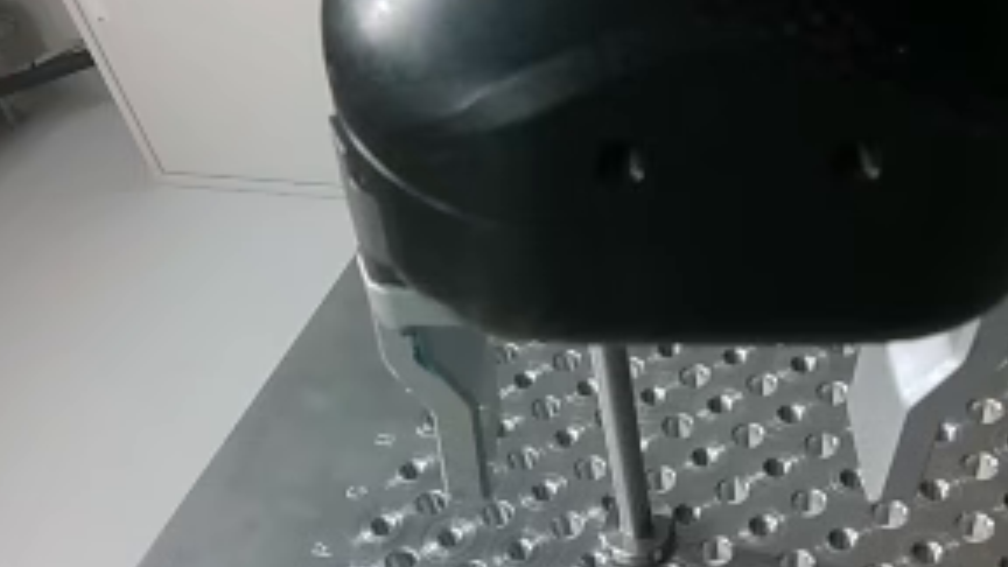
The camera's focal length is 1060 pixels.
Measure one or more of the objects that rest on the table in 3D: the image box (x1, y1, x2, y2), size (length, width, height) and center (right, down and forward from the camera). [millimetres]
metal rod: [592, 346, 668, 567]; [14, 8, 69]; [28, 42, 241] mm

